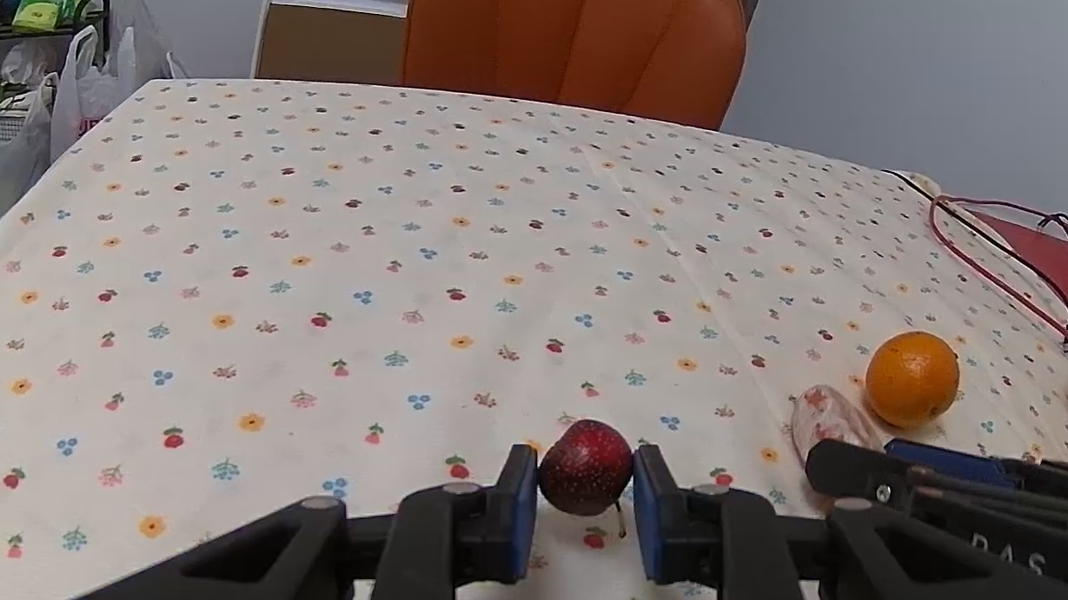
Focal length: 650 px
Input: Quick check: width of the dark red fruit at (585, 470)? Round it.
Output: The dark red fruit at (585, 470) is approximately 2 cm in width.
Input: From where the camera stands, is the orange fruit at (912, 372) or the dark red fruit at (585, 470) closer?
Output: In the depth comparison of the orange fruit at (912, 372) and the dark red fruit at (585, 470), the closer one is the dark red fruit.
